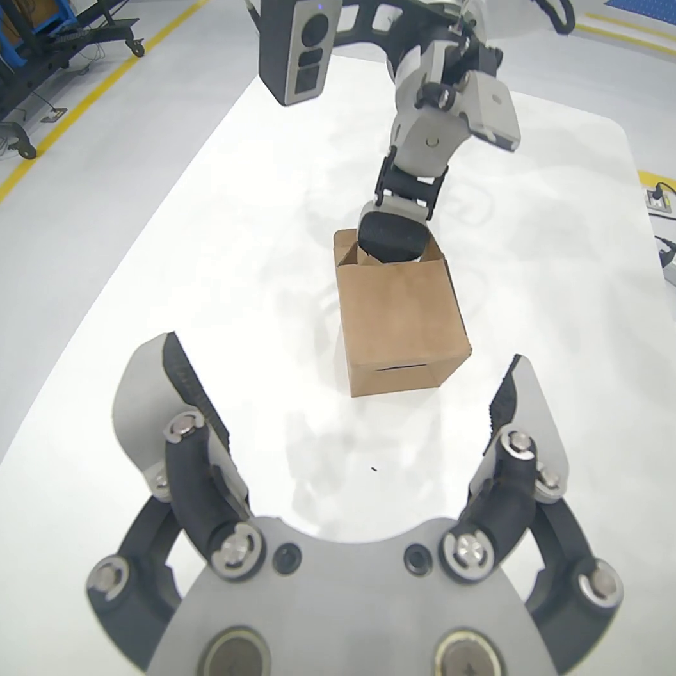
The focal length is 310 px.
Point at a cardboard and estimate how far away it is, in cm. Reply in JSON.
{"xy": [402, 322], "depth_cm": 21.0}
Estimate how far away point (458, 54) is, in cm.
17.3
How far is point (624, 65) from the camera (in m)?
1.690
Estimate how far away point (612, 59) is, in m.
1.711
